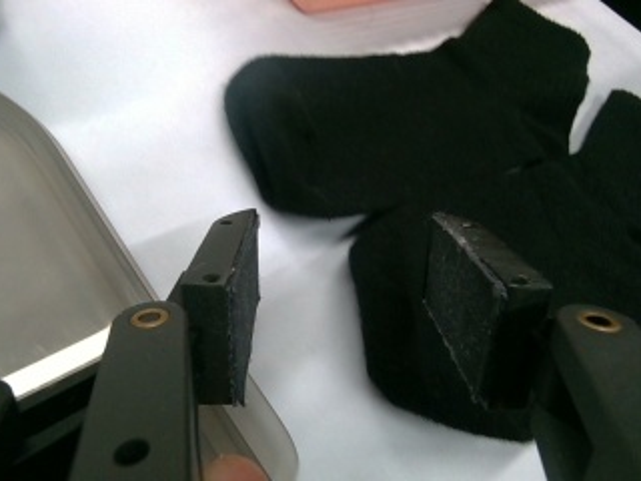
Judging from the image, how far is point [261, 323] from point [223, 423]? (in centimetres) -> My estimate is 2.8 cm.
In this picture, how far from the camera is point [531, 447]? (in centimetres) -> Roughly 12.9 cm.
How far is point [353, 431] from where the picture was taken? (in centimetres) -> 11.4 cm or so.
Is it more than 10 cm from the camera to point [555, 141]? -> yes
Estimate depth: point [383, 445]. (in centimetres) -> About 11.5 cm.
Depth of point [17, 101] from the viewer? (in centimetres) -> Approximately 12.6 cm.
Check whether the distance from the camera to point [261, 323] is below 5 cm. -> no
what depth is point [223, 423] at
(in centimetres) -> 10.3 cm, roughly.
